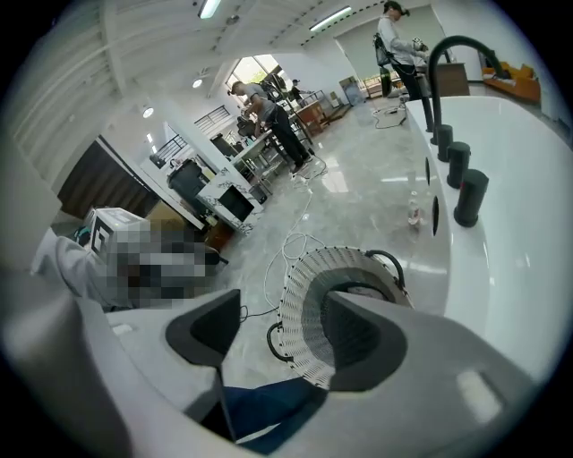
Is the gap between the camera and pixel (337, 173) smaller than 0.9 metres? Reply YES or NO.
NO
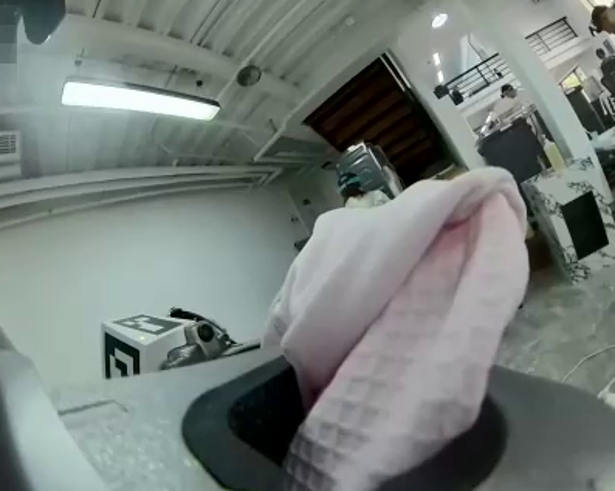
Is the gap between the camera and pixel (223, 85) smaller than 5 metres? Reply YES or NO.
YES
